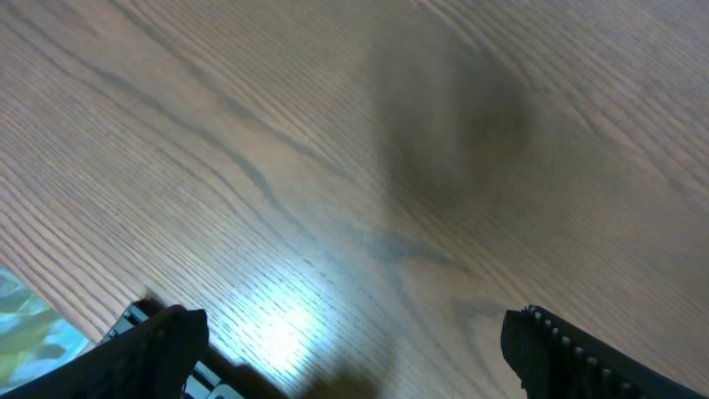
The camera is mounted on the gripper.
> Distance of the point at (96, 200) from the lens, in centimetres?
roughly 34.0 centimetres
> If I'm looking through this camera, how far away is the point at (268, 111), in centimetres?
roughly 34.9 centimetres
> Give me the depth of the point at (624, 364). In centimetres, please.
roughly 6.4 centimetres
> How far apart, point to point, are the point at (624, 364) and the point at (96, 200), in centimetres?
roughly 40.6 centimetres
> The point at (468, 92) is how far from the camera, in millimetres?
roughly 351 millimetres
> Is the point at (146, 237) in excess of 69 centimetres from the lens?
no
